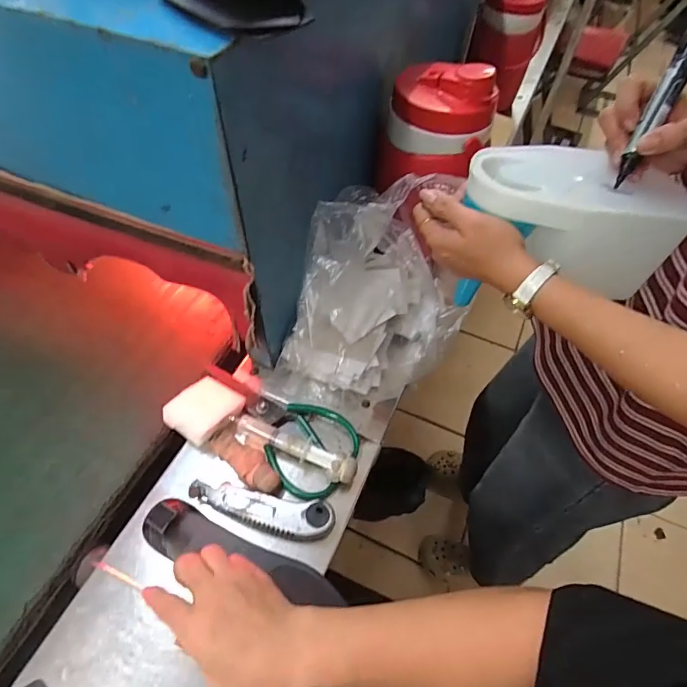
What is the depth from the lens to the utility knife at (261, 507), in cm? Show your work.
Opposite edges: (188, 495), (335, 522)
True span across the line of sight ≈ 14.7 cm
Span in pixels = √((335 - 188)² + (522 - 495)²) = 149 px
Focal length ≈ 440 px
Depth = focal length × true span / span in pixels = 440 × 14.7 / 149 = 43.4 cm
